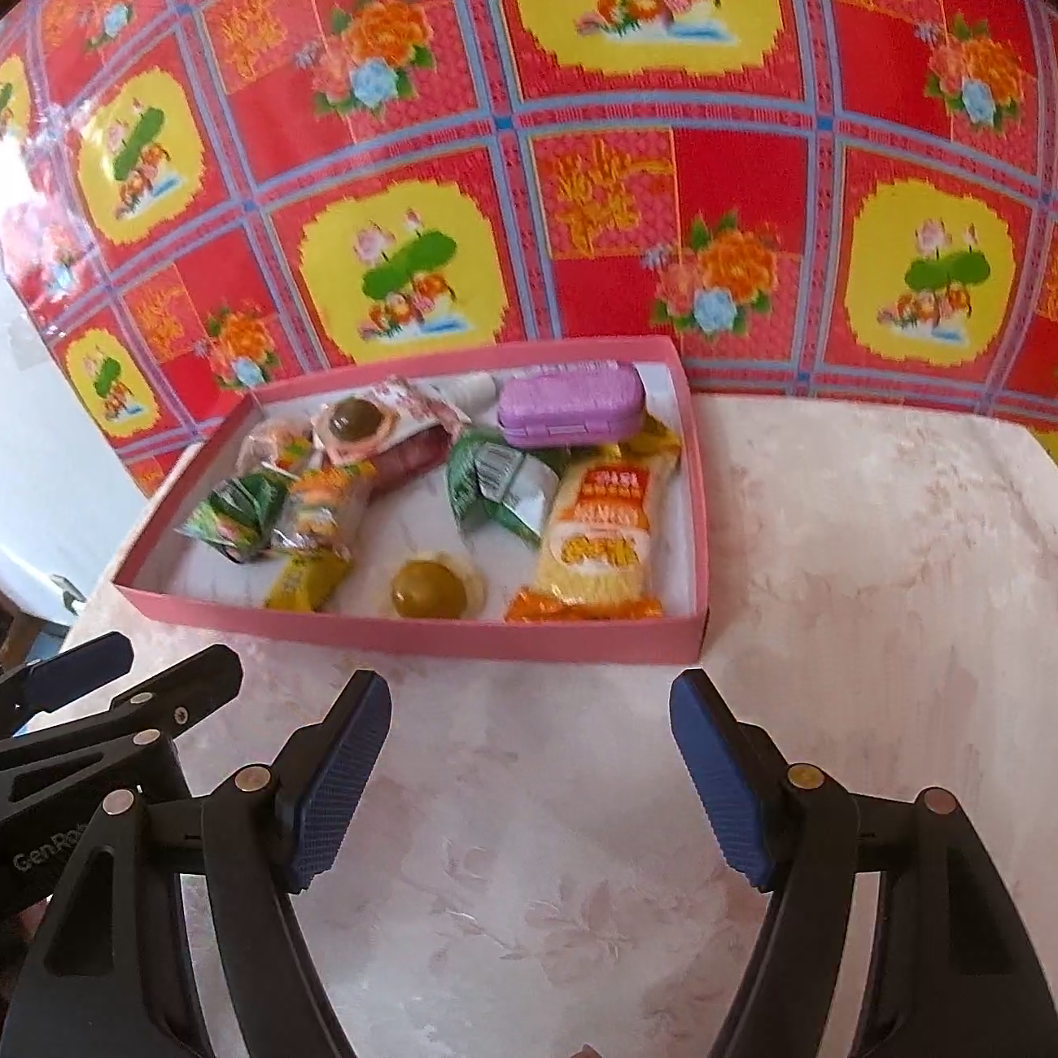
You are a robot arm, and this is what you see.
Before I go further, how long is the purple tin?
Answer: About 0.056 m.
Camera-to-purple tin range?
Answer: About 0.179 m.
How far is the box from me, looking through this camera?
Answer: About 0.230 m.
